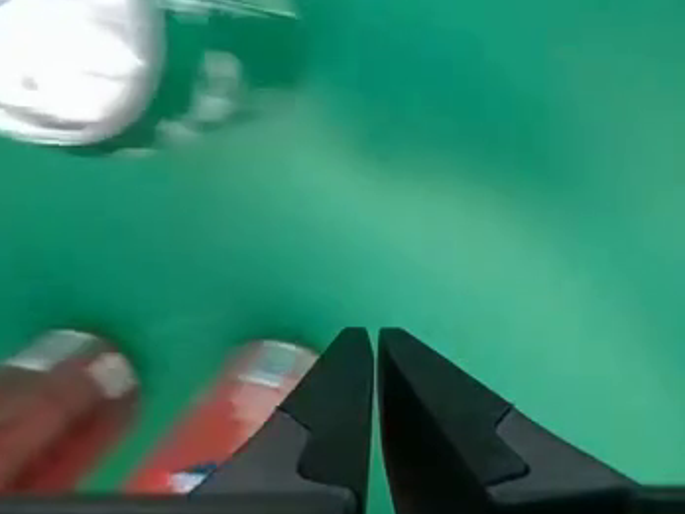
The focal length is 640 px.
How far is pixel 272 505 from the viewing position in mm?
36

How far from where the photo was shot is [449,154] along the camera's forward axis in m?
0.259

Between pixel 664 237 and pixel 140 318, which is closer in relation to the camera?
pixel 664 237

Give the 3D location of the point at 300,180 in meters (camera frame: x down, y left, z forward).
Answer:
(-0.033, 0.018, 0.274)

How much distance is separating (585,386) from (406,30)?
0.165 metres

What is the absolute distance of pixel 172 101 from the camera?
16.4cm

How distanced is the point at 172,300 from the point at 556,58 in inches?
7.72

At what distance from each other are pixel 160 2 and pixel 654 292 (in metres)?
0.213

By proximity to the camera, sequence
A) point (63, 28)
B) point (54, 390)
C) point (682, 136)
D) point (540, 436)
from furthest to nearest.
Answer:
point (54, 390), point (682, 136), point (63, 28), point (540, 436)

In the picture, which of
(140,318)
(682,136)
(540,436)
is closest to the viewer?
(540,436)

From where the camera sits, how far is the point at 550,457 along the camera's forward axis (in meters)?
0.065

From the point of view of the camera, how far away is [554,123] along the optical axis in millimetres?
249

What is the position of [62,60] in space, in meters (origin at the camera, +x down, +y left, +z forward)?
(-0.046, 0.066, 0.148)

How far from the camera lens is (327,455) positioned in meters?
0.065

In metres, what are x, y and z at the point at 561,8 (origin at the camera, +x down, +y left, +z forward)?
(-0.092, -0.081, 0.237)

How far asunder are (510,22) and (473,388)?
0.197 m

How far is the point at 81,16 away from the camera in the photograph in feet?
0.474

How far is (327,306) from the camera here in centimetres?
28.7

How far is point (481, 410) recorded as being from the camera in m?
0.075

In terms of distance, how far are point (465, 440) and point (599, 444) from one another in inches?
9.45

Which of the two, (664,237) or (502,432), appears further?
(664,237)

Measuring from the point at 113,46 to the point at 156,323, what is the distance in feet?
0.602

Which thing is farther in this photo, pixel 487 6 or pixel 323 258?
pixel 323 258
